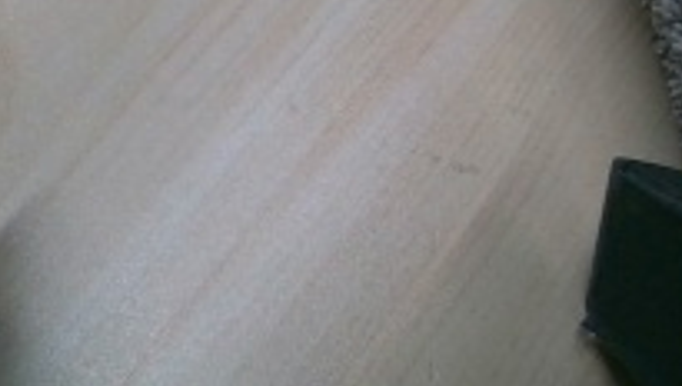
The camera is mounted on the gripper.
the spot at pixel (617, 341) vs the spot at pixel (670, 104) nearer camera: The spot at pixel (617, 341)
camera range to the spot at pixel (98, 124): 0.110 m
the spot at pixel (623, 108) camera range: 0.127 m
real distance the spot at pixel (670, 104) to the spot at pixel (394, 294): 0.059 m
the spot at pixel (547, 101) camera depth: 0.125 m
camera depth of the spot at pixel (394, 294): 0.107 m
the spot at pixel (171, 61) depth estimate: 0.117 m
